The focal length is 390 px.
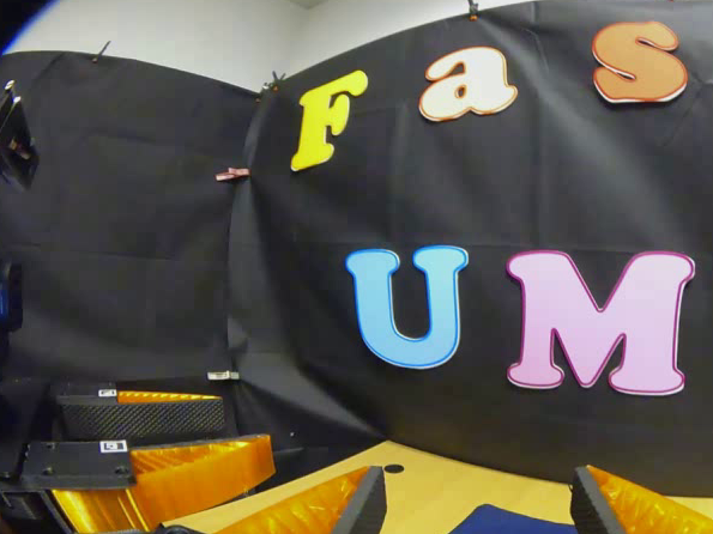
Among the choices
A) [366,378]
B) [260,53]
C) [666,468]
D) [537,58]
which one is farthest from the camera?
[260,53]

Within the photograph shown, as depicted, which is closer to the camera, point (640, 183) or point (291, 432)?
point (640, 183)

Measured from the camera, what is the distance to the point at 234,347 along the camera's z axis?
1.215m

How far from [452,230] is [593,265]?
0.324 metres

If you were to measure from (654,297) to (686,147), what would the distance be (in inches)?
13.64

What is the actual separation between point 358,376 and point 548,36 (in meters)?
1.116

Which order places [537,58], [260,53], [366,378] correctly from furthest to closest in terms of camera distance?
[260,53] > [366,378] > [537,58]

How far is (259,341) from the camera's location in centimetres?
119.8

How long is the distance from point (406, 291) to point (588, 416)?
0.524m

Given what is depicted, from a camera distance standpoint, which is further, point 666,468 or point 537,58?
point 537,58

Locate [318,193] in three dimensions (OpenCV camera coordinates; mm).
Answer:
(-123, -250, 1144)

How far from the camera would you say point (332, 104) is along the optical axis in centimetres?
117.0

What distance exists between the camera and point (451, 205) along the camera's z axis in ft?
2.774

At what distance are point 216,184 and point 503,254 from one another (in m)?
1.019

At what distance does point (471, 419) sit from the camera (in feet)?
2.617

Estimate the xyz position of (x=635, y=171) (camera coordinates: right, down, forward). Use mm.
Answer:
(509, -228, 570)

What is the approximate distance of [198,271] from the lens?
3.887ft

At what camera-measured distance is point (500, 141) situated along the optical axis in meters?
0.777

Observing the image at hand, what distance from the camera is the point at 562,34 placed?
0.665m

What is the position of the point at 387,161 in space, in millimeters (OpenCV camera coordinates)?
(69, -317, 983)

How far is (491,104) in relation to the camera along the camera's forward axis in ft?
2.623

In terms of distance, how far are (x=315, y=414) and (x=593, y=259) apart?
934 mm

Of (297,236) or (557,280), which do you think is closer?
(557,280)
